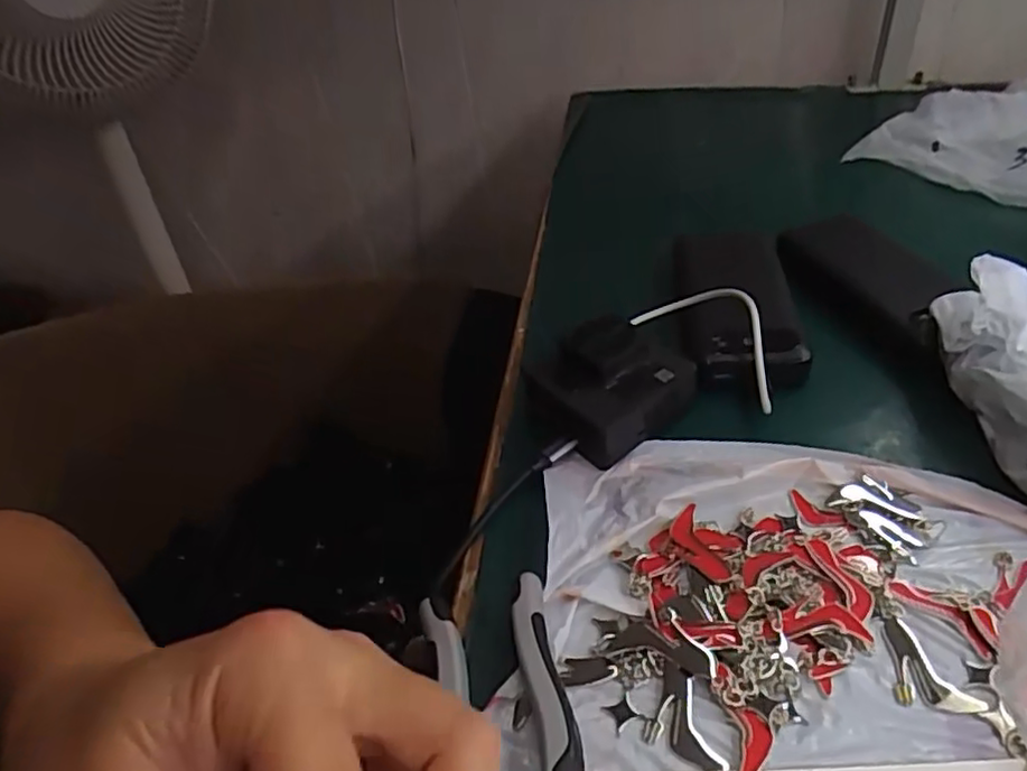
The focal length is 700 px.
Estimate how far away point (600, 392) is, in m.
0.378
